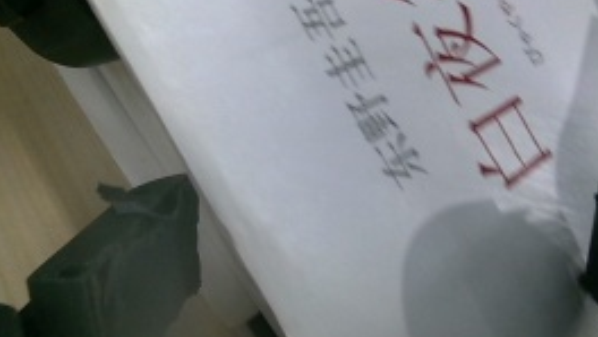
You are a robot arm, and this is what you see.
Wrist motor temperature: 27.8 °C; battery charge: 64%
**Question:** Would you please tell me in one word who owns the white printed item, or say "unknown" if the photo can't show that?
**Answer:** Unknown

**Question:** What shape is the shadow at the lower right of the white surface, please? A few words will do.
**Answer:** Rounded, like a dome

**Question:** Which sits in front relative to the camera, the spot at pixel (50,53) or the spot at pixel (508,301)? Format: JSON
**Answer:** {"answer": "spot at pixel (508,301)"}

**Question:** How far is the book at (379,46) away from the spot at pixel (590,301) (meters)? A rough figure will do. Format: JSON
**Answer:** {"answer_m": 0.06}

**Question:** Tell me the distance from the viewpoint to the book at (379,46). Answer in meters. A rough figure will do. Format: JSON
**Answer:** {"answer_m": 0.09}

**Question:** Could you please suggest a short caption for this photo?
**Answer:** Gripper near a white printed cover

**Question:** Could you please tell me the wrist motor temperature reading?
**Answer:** The wrist motor temperature is 27.8 °C.

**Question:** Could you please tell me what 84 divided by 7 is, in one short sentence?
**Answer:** 84 divided by 7 is 12.

